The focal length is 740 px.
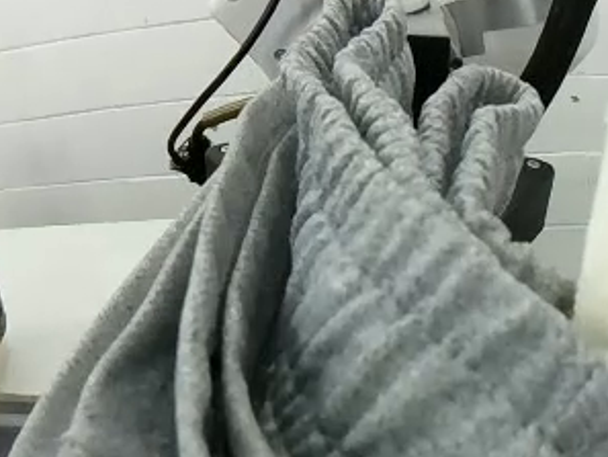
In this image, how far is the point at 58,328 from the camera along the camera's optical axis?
1125mm

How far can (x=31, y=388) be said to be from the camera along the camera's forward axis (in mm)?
982

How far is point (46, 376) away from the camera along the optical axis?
1.01 meters

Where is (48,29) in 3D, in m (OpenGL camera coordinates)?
(-0.632, 0.503, -1.731)

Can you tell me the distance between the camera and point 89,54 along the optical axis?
174.1 centimetres

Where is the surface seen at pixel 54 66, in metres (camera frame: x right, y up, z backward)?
(-0.623, 0.414, -1.765)

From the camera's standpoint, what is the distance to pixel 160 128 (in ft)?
5.88

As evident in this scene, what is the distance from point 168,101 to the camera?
176.3 cm

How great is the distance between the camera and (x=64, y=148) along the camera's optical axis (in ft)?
6.07

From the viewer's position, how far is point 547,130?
66.96 inches

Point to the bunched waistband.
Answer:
(377,355)
